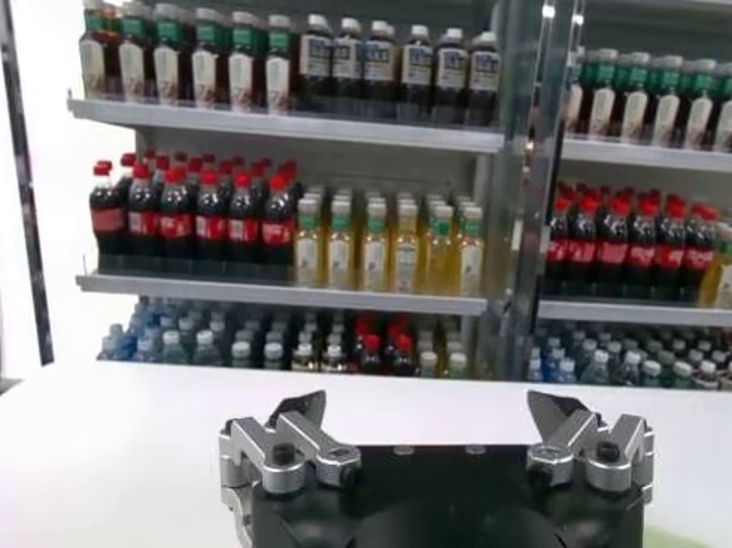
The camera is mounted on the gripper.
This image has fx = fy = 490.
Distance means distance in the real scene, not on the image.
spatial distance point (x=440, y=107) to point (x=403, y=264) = 34.8cm.
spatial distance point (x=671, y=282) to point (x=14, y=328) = 212.4cm.
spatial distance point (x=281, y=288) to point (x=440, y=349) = 45.1cm.
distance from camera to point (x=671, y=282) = 110.9cm.
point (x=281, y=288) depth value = 109.2cm.
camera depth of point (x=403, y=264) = 109.4cm.
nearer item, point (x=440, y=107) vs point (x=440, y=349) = Point (x=440, y=107).
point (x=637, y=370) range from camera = 116.5cm.
